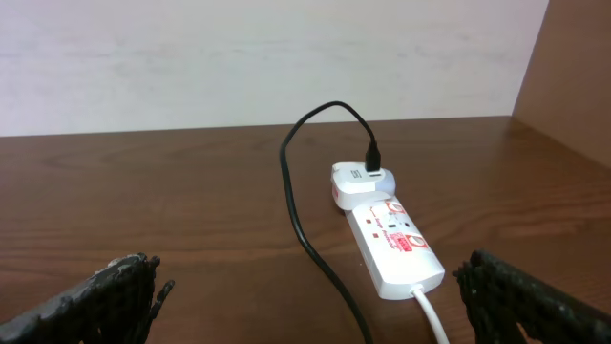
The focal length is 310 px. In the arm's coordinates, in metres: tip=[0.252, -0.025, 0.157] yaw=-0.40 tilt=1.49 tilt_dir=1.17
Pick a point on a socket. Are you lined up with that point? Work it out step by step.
Socket: at (391, 238)
Spot straight below the gripper: below the image
Error right in the image ~ 0.084 m
Error up in the image ~ 0.168 m
Image right, in the arm's axes = (cos(yaw), sin(yaw)) = (cos(-0.40), sin(-0.40)) = (0.921, -0.389)
Image up, in the arm's axes = (-sin(yaw), cos(yaw)) = (0.389, 0.921)
Move = error right * image right + error up * image up = 0.084 * (0.921, -0.389) + 0.168 * (0.389, 0.921) = (0.143, 0.122) m
Goal = tip + move = (0.252, -0.025) + (0.143, 0.122) = (0.395, 0.097) m
Length of the move = sqrt(0.143**2 + 0.122**2) = 0.188 m
Lined up (within 0.02 m)? 0.188 >= 0.02, so no
